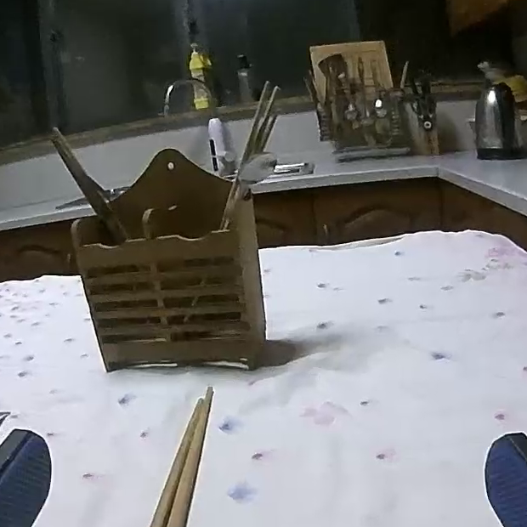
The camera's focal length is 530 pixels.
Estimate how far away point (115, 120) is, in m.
2.206
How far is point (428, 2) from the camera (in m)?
1.935
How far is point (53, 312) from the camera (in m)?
0.579
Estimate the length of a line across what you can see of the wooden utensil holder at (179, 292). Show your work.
Real span: about 17.4 cm
Edge pixels: (156, 156), (177, 364)
Span in pixels = sqrt((177 - 156)^2 + (364 - 156)^2) = 209 px
